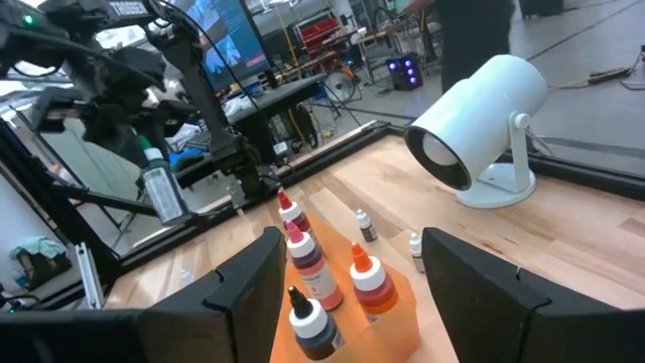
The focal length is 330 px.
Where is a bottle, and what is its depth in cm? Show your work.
Position in the image: (318, 337)
Endpoints: (295, 330), (325, 312)
Span in pixels = sqrt((325 - 295)^2 + (330 - 312)^2) = 35 px
Real span ≈ 2.7 cm
Depth = focal length * real span / span in pixels = 330 * 2.7 / 35 = 25.5 cm
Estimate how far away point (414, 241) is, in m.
0.37
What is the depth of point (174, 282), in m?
0.60
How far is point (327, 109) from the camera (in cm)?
443.8
